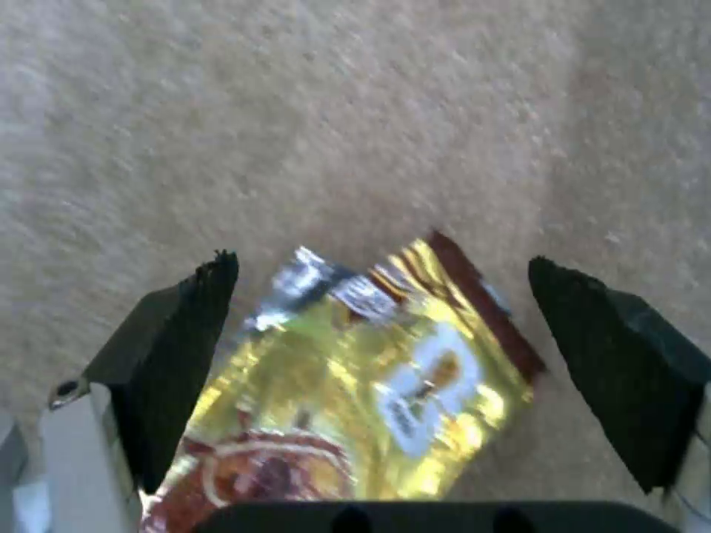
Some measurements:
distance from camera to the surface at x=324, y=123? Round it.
about 0.15 m
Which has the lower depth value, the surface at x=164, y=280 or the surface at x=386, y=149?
the surface at x=164, y=280
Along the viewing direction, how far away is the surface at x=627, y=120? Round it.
about 0.19 m
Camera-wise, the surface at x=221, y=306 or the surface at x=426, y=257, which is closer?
the surface at x=221, y=306
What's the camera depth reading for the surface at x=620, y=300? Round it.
about 0.09 m
